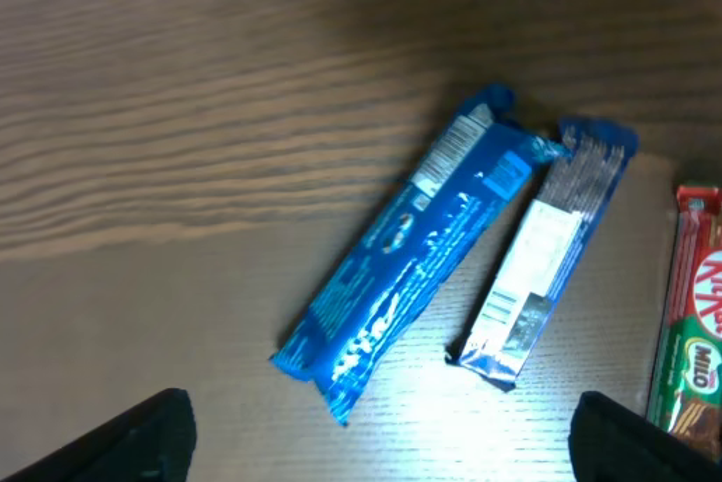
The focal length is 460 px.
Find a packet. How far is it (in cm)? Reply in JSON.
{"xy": [482, 160], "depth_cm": 19.5}
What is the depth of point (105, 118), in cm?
26.1
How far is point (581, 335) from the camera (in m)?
0.241
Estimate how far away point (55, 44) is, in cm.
25.8
